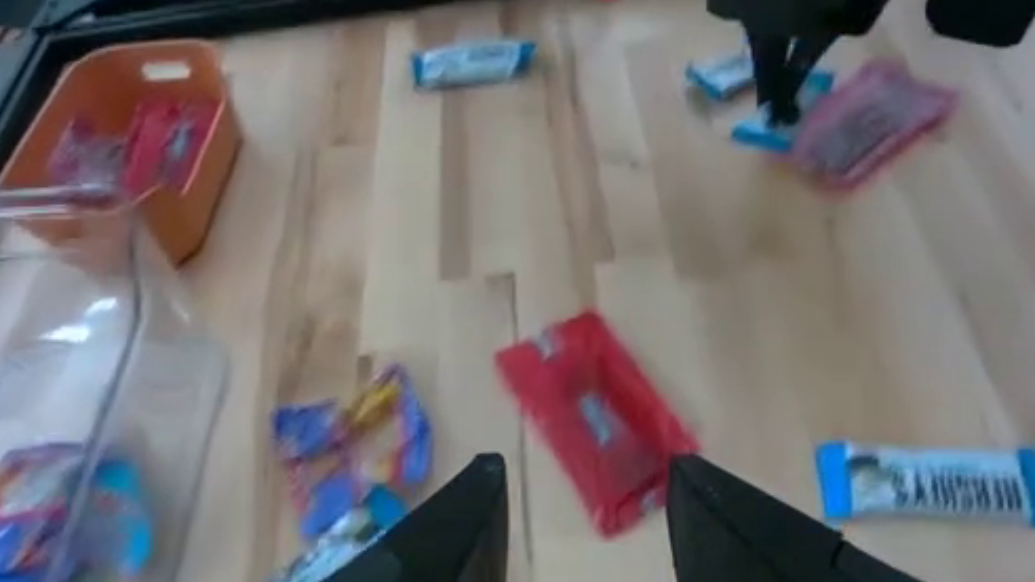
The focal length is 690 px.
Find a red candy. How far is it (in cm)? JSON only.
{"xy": [587, 420], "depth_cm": 32.7}
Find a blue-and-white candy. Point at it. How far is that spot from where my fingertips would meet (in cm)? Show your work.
Where the fingertips would meet: pixel (590, 482), depth: about 11.0 cm
Blue-and-white candy: pixel (932, 483), depth: about 28.7 cm
Forward = object depth - fingertip depth = 28.7 - 11.0 = 17.7 cm
Right of the fingertips: about 16.2 cm
Down from the fingertips: about 3.2 cm
Total distance = sqrt(forward^2 + right^2 + down^2) = sqrt(17.7^2 + 16.2^2 + 3.2^2) = 24.2 cm
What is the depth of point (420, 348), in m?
0.366
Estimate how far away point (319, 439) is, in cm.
33.1
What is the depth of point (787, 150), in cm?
41.1
